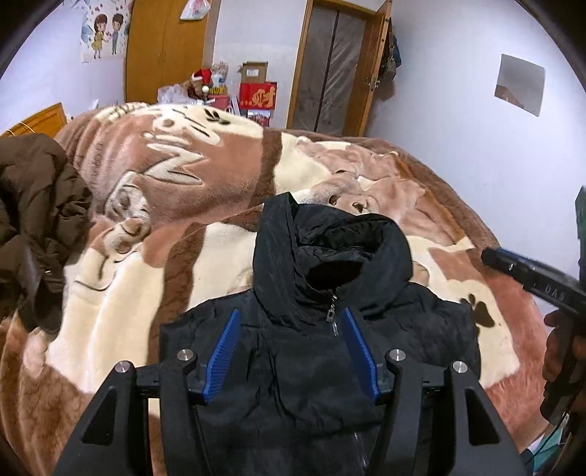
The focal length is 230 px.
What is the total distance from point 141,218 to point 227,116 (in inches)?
16.71

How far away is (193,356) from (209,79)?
203.3 centimetres

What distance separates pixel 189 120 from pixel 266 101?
2.039m

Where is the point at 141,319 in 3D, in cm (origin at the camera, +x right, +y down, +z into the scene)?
(-24.4, 11.2, 30.0)

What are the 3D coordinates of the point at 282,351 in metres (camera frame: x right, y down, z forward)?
(-0.008, 0.124, 0.261)

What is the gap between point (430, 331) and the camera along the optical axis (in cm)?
27.1

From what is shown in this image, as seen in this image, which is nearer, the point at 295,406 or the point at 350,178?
the point at 295,406

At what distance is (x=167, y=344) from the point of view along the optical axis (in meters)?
0.242

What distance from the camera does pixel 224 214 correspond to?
493mm

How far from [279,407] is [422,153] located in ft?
6.772

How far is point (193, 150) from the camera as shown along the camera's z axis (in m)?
0.456

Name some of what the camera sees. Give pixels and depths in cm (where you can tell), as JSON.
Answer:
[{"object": "wooden wardrobe", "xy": [165, 48]}, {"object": "crumpled brown padded jacket", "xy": [37, 220]}, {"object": "black hooded padded jacket", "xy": [315, 374], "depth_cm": 24.4}, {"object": "door", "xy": [368, 70], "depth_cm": 158.0}]

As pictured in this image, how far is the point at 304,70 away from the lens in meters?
2.039

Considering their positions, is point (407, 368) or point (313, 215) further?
point (313, 215)

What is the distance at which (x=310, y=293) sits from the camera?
32.5cm

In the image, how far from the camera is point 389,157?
832mm

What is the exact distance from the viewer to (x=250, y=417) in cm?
20.6

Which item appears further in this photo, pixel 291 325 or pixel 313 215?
pixel 313 215
